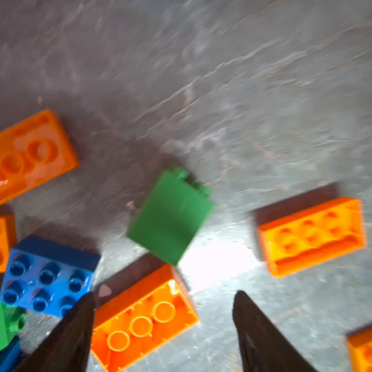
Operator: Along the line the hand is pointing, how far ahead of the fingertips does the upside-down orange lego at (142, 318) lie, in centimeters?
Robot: 2.4 centimeters along the approach axis.
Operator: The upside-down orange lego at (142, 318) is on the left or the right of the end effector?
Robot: Left, no doubt.
